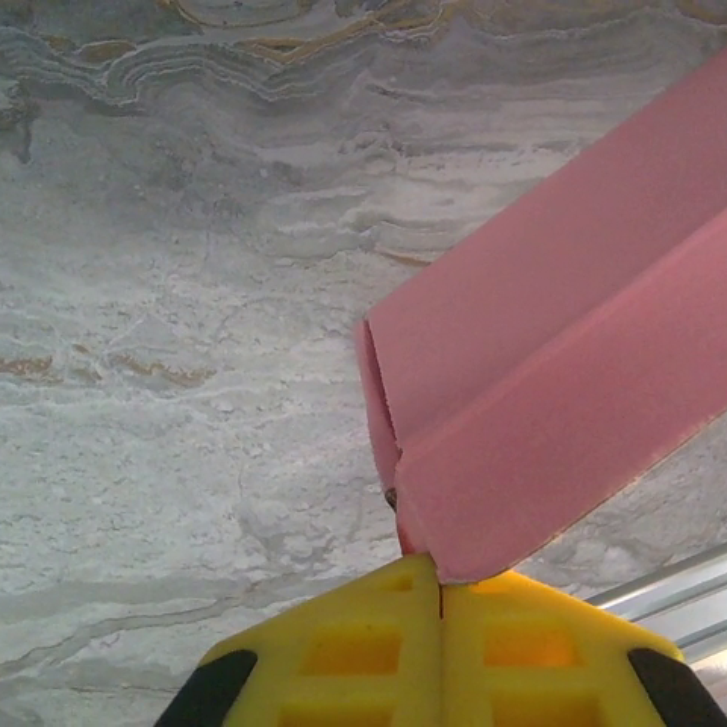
EE vertical move in image to aim at the pink paper box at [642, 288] - Up.
remaining TCP advance to the pink paper box - 33 mm.
left or right from the fingertips to the pink paper box - Right.
